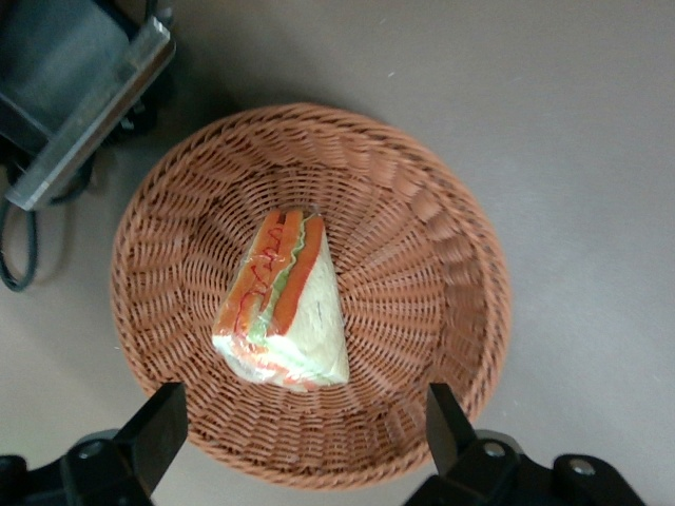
Input: How far back from the lens is the basket located at (422,253)? (in cm)
Output: 31.4 centimetres
Input: Work out how far left or right the basket located at (422,253) is from the claw. (in cm)
Output: right by 7.6 centimetres
Input: Which way in the onboard image, up or down, gets the tool pointing at the basket located at (422,253)?
Output: up
